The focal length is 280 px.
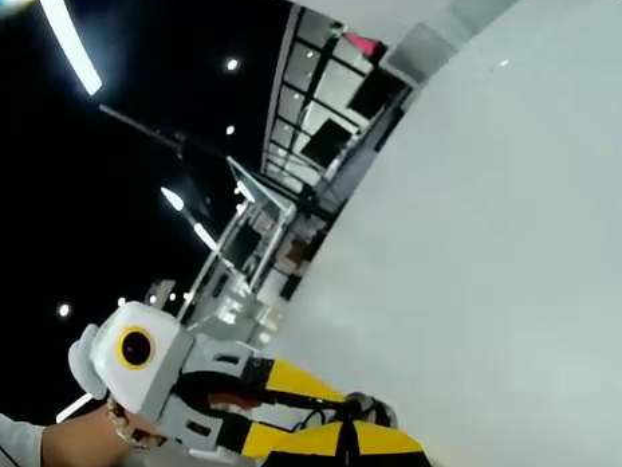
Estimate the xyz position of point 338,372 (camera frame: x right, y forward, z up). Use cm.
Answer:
(2.0, 20.6, -11.1)

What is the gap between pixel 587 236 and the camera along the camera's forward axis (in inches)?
2.85

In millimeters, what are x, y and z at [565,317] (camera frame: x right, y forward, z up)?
(89, 66, -25)

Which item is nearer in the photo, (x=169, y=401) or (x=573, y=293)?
(x=573, y=293)

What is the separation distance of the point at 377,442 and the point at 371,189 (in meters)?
0.501

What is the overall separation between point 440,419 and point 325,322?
230mm

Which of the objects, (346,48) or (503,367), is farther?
(346,48)

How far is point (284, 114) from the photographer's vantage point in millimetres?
4564

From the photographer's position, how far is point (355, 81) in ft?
10.884

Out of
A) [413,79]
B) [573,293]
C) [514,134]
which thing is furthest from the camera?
[413,79]

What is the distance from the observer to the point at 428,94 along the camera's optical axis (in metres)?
0.692

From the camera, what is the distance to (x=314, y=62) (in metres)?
3.331

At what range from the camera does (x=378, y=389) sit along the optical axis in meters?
0.144

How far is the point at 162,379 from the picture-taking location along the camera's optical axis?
13.8 centimetres

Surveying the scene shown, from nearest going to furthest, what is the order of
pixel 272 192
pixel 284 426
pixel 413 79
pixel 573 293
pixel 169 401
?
pixel 573 293 < pixel 169 401 < pixel 284 426 < pixel 272 192 < pixel 413 79

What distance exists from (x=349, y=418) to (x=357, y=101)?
146.85 inches

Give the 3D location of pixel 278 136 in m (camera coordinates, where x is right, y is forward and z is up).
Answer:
(-0.645, 5.119, 1.845)

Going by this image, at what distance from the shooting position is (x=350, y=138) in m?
2.838

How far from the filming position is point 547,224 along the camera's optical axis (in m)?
0.098

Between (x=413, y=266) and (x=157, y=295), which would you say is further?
(x=157, y=295)

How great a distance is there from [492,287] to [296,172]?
18.342 feet

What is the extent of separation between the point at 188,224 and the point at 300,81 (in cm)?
289.5

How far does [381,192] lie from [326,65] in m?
3.594
